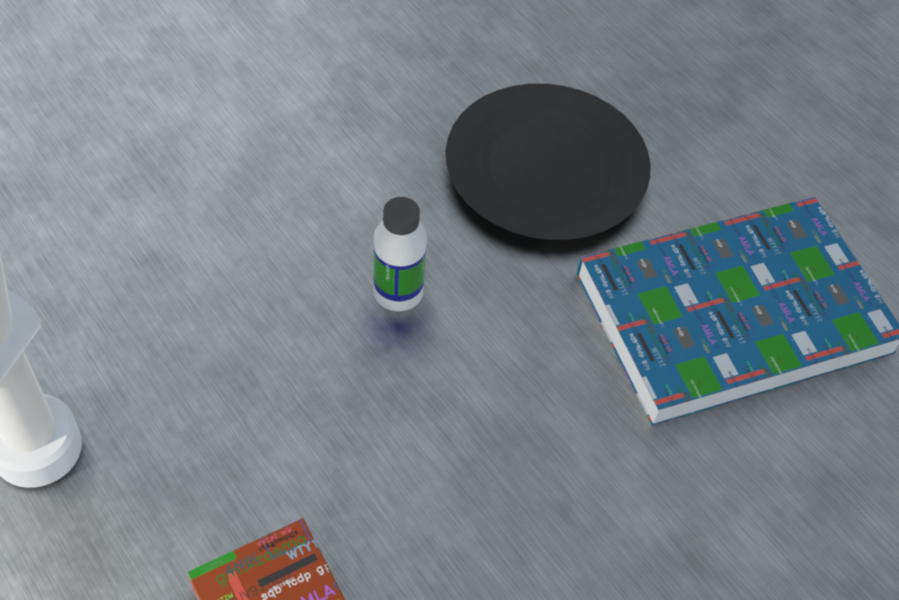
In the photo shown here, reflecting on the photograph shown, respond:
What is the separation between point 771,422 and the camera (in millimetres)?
1014

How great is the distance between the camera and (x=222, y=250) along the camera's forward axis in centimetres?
108.2

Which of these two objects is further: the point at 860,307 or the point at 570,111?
the point at 570,111

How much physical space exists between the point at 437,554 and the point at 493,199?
35.3cm

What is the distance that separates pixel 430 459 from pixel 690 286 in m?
0.279

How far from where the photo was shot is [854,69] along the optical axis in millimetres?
1263

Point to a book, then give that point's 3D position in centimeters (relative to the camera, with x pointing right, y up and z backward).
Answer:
(736, 308), at (25.0, -0.8, -104.4)

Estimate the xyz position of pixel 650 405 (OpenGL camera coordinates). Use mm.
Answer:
(168, -88, -1002)

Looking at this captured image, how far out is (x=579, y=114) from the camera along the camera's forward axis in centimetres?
118.9

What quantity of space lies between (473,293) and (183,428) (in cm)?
27.9

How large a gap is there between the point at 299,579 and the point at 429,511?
0.123 meters

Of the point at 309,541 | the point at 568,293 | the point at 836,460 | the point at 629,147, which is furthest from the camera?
the point at 629,147

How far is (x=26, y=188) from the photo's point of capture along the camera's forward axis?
1.109 metres

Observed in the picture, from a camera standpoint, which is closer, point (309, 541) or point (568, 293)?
point (309, 541)

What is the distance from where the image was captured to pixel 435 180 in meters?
1.143

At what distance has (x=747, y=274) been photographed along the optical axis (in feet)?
3.498

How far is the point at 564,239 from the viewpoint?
1093mm

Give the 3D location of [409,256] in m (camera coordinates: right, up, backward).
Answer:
(-0.033, 0.036, -0.992)
